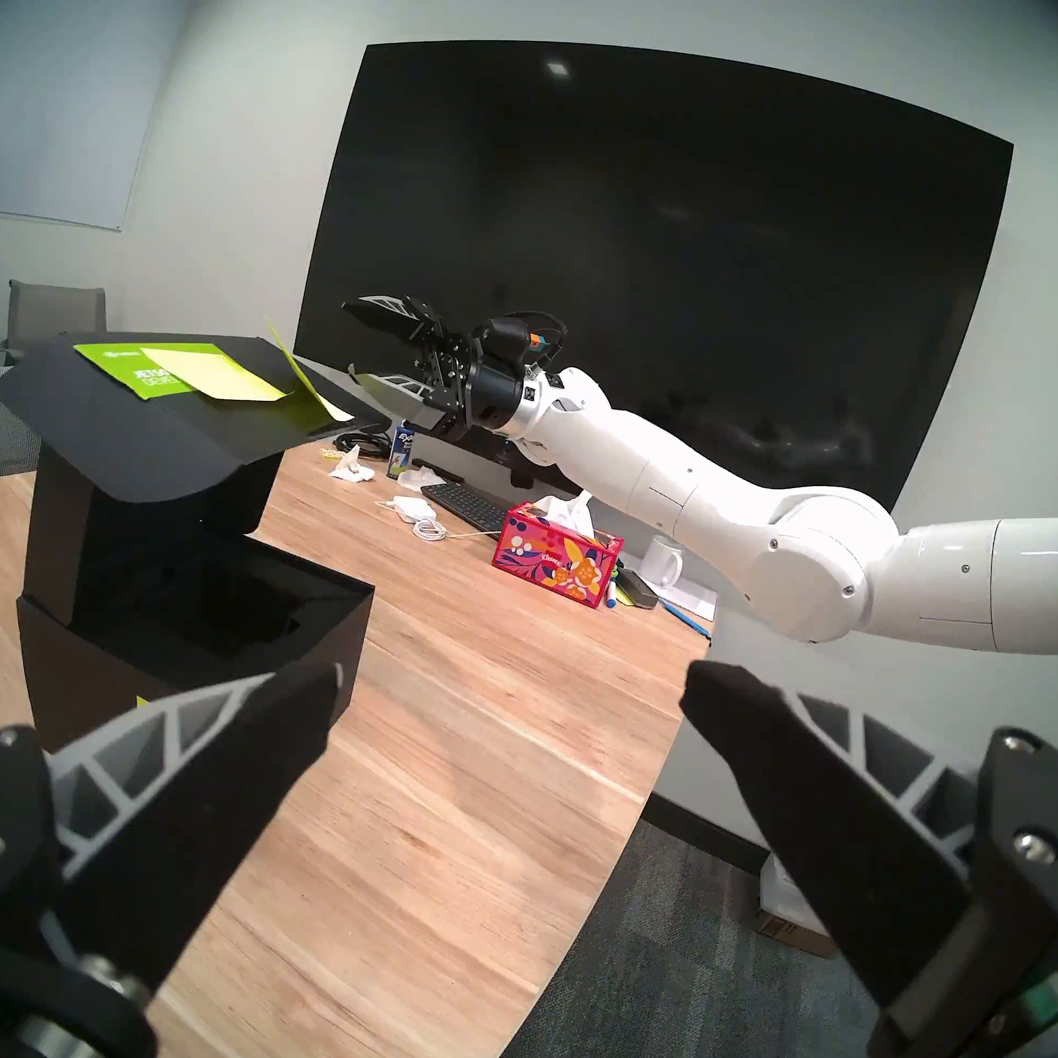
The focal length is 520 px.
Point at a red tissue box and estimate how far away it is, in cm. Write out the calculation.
Pixel: (555, 556)
Edges: (499, 533), (611, 575)
Span in pixels = sqrt((611 - 499)**2 + (575 - 533)**2) = 120 px
Real span ~ 23.2 cm
Depth = focal length * real span / span in pixels = 520 * 23.2 / 120 = 100.5 cm
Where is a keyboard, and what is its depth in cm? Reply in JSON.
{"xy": [466, 508], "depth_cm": 131.0}
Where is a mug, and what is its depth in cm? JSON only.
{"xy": [664, 559], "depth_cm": 120.3}
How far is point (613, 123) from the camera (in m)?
1.076
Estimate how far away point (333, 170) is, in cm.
140.3
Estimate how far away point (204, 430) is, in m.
0.279
